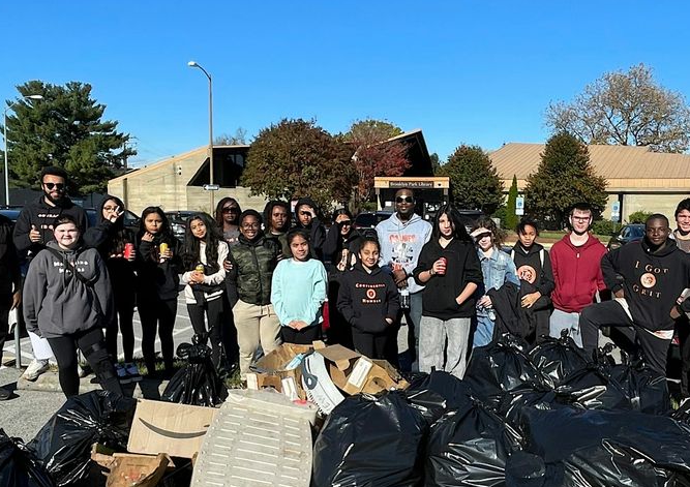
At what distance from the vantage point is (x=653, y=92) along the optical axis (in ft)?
170

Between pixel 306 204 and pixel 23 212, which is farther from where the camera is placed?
pixel 306 204

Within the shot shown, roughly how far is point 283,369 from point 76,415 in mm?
1182

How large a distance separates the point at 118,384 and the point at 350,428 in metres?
2.63

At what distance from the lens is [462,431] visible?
3132 millimetres

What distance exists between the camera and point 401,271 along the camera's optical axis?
20.7ft

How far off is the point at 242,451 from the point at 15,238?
145 inches

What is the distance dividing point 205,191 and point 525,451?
38729 mm

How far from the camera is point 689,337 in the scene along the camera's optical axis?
5986mm

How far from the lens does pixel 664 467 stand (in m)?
2.89

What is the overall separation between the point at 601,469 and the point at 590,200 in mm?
39028

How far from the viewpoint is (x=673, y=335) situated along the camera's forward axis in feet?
19.3

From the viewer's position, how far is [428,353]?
5780 millimetres

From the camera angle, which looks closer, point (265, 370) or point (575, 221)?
point (265, 370)

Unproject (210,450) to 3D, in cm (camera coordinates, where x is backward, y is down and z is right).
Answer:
(-313, 99, -63)

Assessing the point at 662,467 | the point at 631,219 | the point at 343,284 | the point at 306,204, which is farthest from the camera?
the point at 631,219

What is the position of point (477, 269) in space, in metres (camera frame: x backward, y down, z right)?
(-5.61, 0.23, 1.14)

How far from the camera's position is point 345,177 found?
35.8 meters

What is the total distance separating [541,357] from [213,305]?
10.2ft

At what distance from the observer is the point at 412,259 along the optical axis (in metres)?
6.71

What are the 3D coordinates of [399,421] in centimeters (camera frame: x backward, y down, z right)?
(-319, 87, 27)

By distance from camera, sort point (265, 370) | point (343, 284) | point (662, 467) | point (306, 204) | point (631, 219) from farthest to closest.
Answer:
point (631, 219) → point (306, 204) → point (343, 284) → point (265, 370) → point (662, 467)

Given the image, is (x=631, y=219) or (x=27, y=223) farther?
(x=631, y=219)
